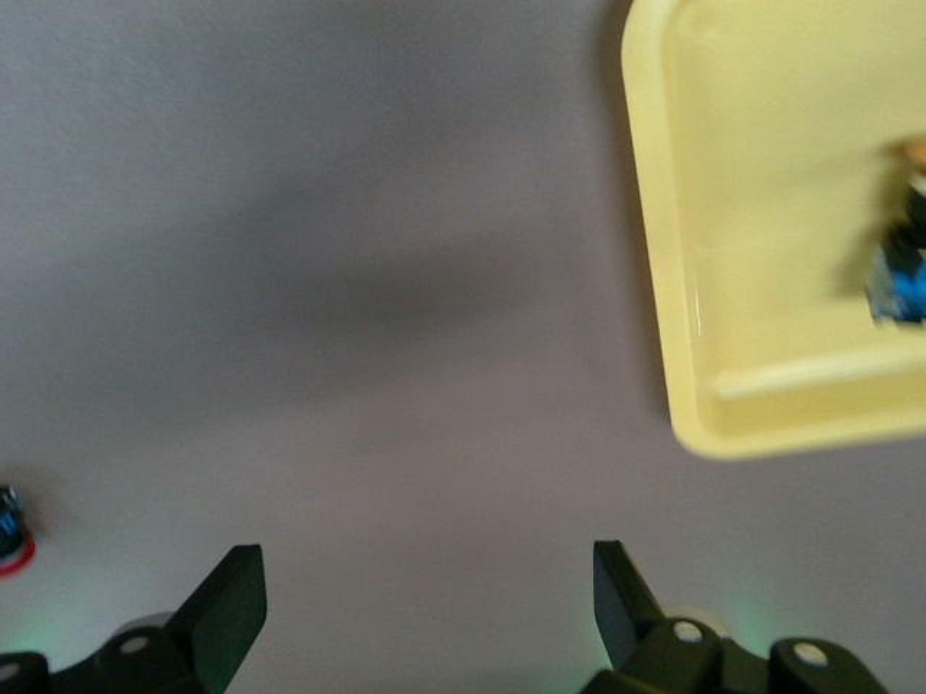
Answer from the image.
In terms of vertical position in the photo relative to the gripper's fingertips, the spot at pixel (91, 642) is further down.
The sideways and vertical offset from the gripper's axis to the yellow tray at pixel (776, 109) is 14 cm right and 15 cm up.
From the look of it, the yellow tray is 24 cm from the camera.
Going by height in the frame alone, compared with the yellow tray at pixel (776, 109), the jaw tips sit lower.
